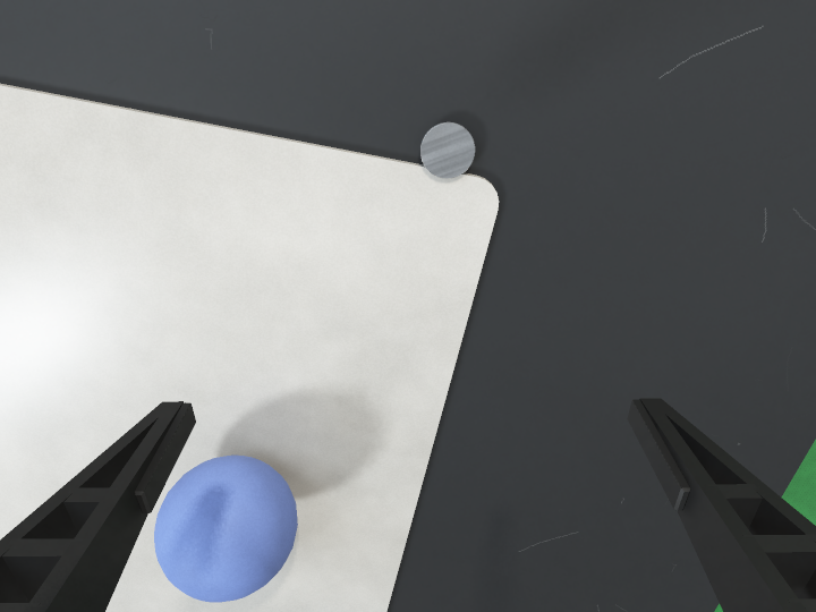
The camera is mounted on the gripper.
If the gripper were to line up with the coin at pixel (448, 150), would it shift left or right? right
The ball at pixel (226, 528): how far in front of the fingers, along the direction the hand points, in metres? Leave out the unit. 0.038
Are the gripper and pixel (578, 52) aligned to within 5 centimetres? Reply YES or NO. NO
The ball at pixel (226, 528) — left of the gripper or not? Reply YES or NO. YES
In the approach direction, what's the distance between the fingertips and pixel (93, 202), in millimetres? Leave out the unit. 90
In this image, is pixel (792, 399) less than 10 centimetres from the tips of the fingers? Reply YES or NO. NO
